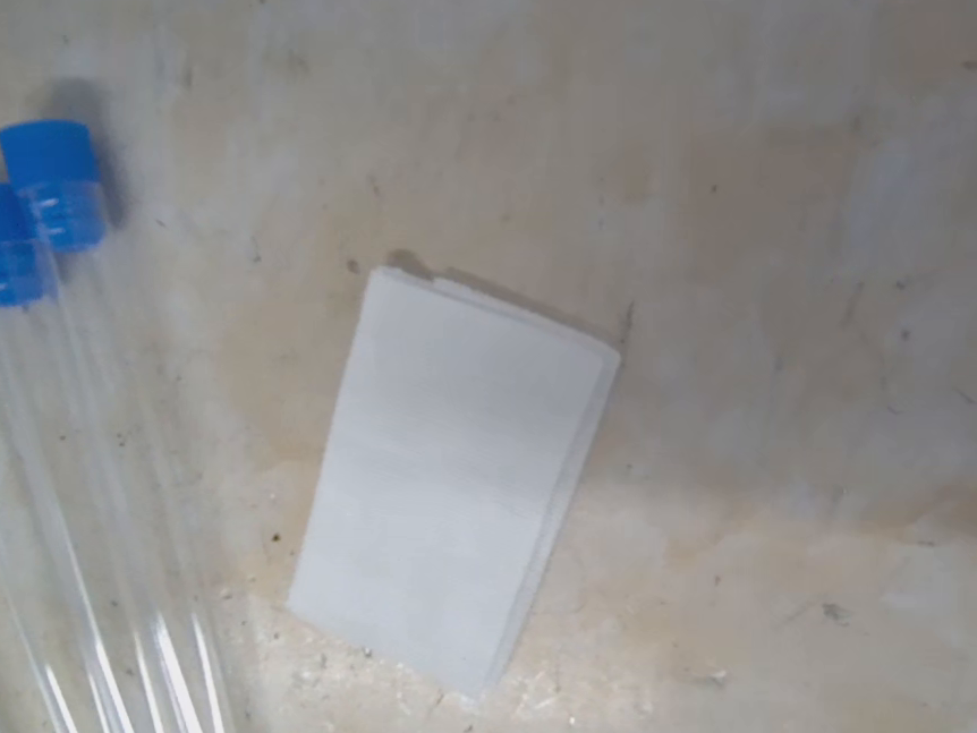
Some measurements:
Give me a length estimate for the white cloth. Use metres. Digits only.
0.076
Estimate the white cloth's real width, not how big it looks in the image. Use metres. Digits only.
0.050
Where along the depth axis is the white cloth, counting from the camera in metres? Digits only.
0.151
